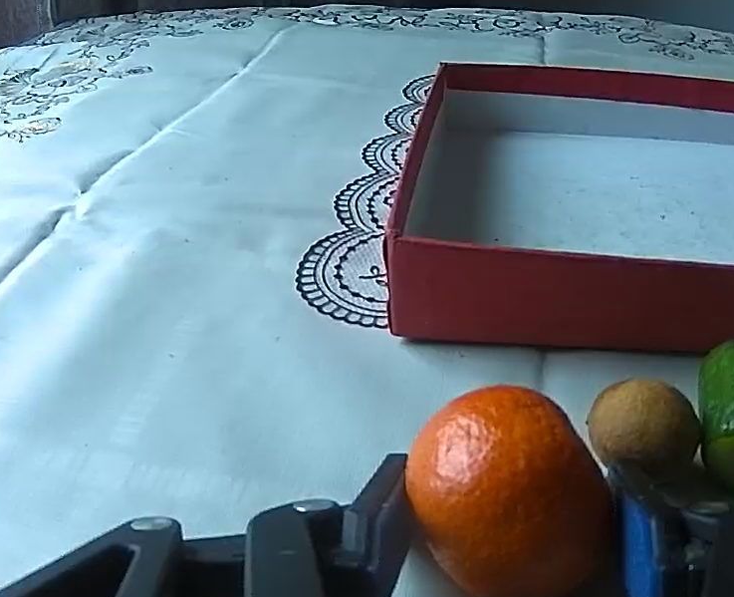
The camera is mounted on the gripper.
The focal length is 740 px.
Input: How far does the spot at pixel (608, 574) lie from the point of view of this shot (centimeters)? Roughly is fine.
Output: 14 cm
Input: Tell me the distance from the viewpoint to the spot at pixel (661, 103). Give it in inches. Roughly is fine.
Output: 14 in
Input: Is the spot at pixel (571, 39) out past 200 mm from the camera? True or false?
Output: true
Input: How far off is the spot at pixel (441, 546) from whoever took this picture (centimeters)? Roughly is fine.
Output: 13 cm
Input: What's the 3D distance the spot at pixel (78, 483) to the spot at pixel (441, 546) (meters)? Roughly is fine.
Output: 0.10 m
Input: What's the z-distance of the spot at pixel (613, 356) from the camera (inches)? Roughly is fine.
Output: 8 in
